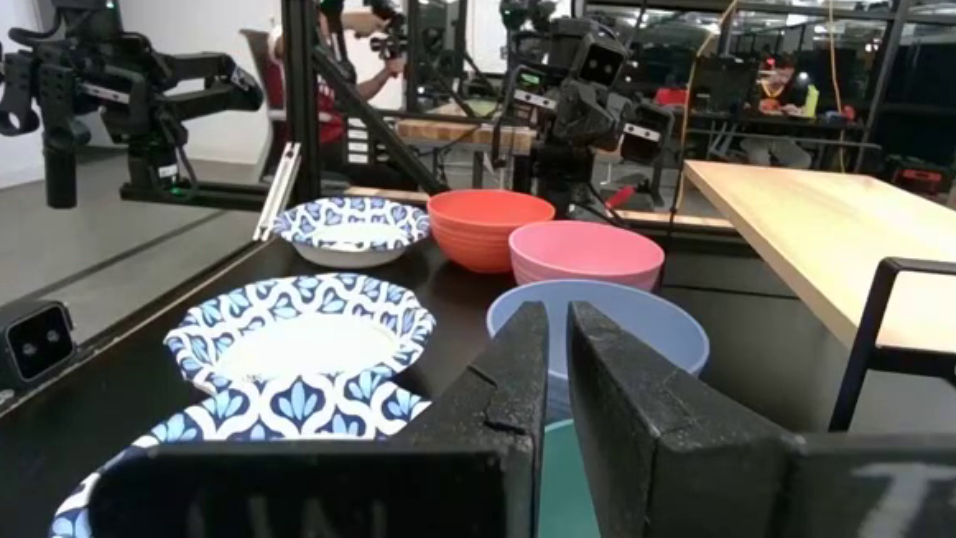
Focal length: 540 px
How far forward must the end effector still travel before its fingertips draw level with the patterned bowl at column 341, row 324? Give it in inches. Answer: 12.2 in
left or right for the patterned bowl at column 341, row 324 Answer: Left
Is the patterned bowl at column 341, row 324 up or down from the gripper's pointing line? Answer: Down
